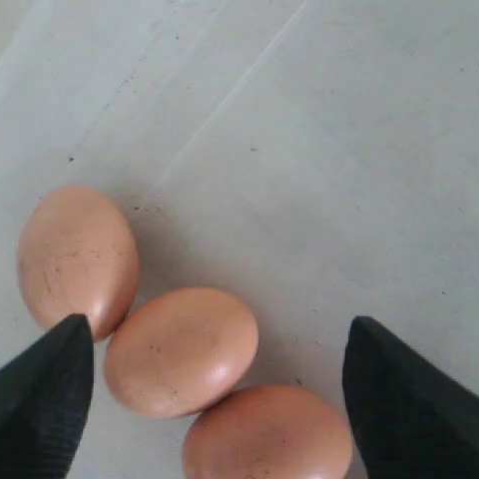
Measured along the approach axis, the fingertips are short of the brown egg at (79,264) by 5.0 centimetres.
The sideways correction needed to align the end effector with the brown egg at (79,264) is 4.6 centimetres to the left.
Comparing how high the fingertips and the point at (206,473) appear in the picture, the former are higher.
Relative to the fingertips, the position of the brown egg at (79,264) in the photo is higher.
